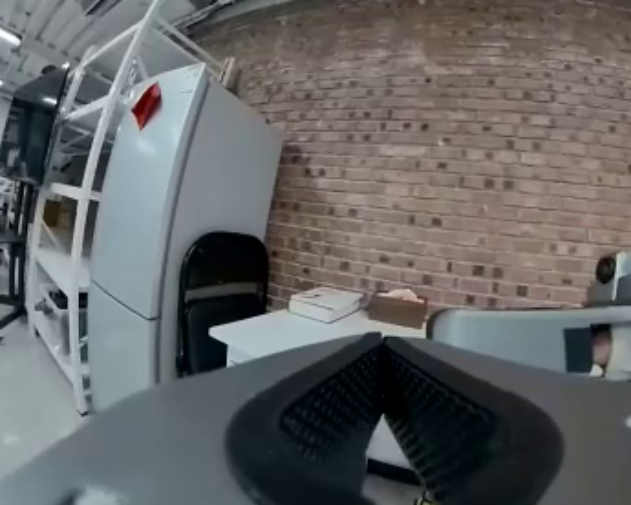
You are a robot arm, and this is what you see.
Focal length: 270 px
**Question:** Range to the point at (245,339), in cm? Tell me briefly.
**Answer:** Depth: 75 cm.

**Question:** what depth is the point at (141,249) at
Use cm. Tell me briefly.
**Answer:** The point at (141,249) sits about 91 cm away.

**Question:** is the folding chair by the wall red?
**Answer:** No, the chair is black.

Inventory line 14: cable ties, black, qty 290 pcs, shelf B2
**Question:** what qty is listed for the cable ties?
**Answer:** 290 pcs

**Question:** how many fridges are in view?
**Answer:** There is one fridge.

**Question:** Let me know the depth of the point at (573,315). Use cm. Tell me briefly.
**Answer:** 9 cm or so.

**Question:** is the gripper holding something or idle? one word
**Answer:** Idle

**Question:** Tell me the distance from the viewpoint to the spot at (291,332). Use cm. Tell me briefly.
**Answer:** Close to 85 cm.

